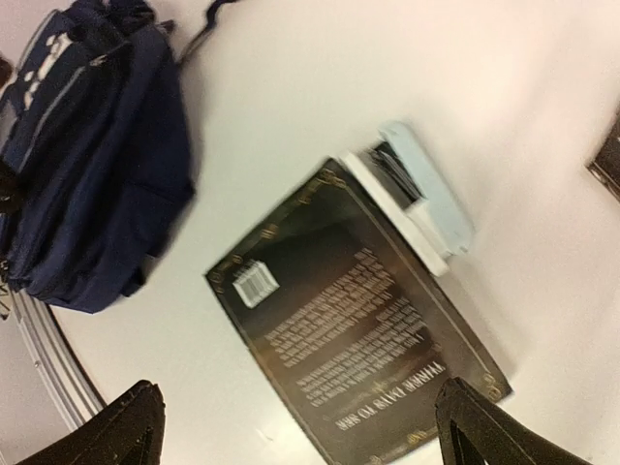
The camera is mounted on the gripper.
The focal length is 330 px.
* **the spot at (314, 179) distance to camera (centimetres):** 24.2
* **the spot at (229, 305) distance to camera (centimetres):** 25.9
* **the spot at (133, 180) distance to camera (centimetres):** 24.8
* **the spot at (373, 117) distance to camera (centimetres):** 25.0
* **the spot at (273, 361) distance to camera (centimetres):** 24.0
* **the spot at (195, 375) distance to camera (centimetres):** 27.2
